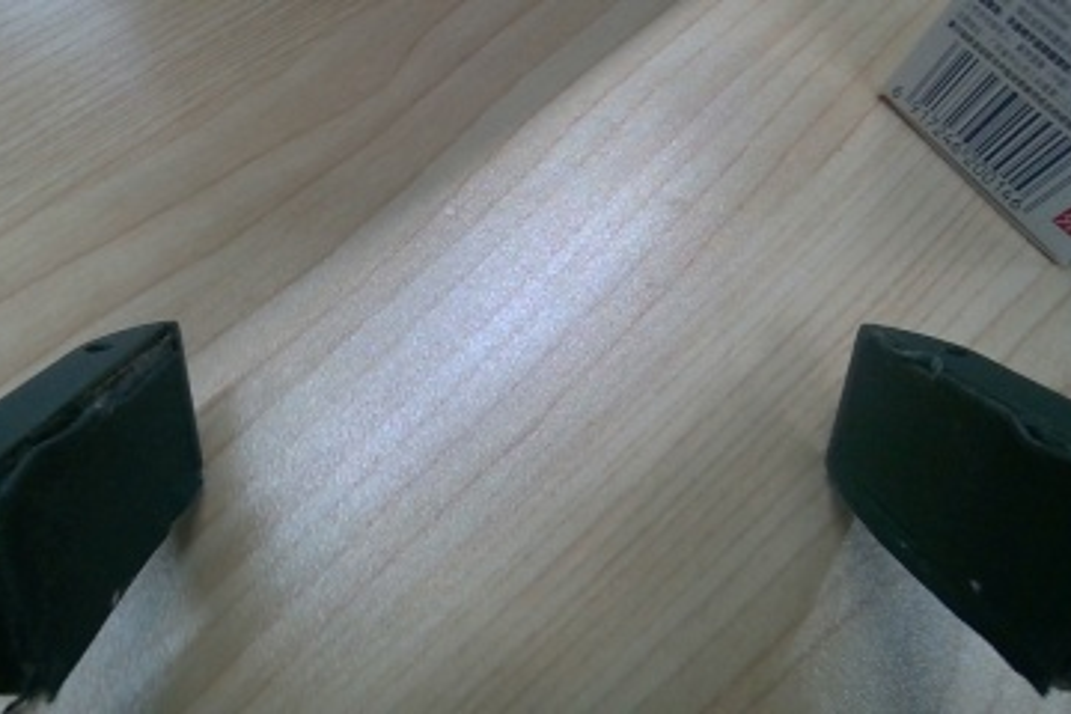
Would the barcode survive a crop that discards the right half of the image? Answer in JSON. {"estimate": "no"}
If x were measured leftward from the right edge, which of the barcode and the image centre would have the higher x, the centre or the object? Answer in JSON. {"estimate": "the centre"}
